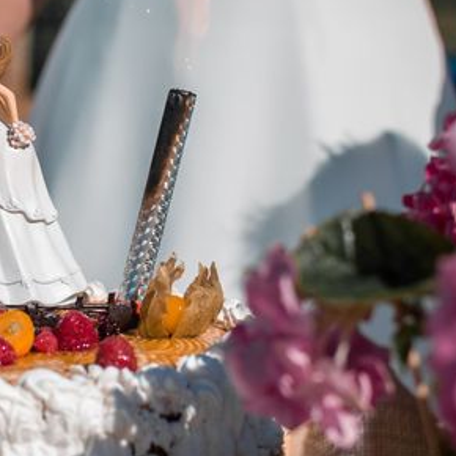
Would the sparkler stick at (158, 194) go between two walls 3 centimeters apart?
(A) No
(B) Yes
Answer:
B
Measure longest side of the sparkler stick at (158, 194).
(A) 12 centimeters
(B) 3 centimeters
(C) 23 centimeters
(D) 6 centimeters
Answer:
A
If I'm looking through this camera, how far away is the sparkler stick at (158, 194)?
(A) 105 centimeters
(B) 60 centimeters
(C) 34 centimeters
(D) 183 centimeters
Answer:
A
